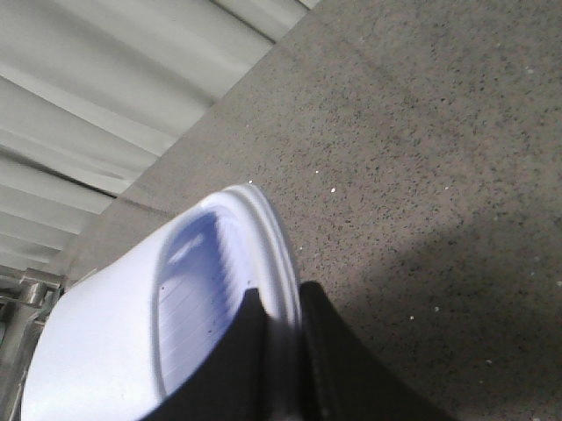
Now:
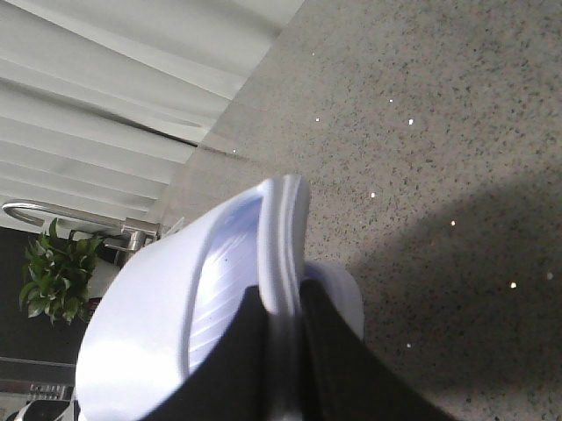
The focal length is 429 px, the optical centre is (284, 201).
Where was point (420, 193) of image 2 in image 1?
[340, 247]
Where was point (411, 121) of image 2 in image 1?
[333, 189]
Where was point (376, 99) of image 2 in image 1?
[304, 169]
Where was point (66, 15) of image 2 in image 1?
[3, 62]
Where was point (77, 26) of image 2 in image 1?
[13, 74]
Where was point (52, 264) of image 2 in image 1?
out of view
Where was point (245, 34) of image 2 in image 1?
[181, 100]
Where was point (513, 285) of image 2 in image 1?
[410, 317]
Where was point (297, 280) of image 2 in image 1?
moved
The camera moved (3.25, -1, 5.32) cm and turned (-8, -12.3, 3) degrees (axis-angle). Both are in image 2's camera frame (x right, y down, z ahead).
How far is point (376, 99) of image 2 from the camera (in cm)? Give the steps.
Same point in image 1: (304, 169)
Lens distortion: small
Corrected for the turn = (304, 169) rotated by (8, 12.3, -3) degrees = (397, 102)
Disparity in x = 397 - 376 = 21 px
Pixels from centre = 397 - 284 = 113 px
Depth = (focal length * move right - pixels from centre * move ahead) / disparity = (429 * 3.25 - 113 * 5.32) / 21 = (1394.25 - 601.16) / 21 = 793.09 / 21 = 37.8 cm
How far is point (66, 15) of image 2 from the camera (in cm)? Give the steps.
Same point in image 1: (3, 62)
Lens distortion: small
Corrected for the turn = (3, 62) rotated by (8, 12.3, -3) degrees = (102, 24)
Disparity in x = 102 - 66 = 36 px
Pixels from centre = 102 - 284 = -182 px
Depth = (focal length * move right - pixels from centre * move ahead) / disparity = (429 * 3.25 - (-182) * 5.32) / 36 = (1394.25 - (-968.24)) / 36 = 2362.49 / 36 = 65.6 cm
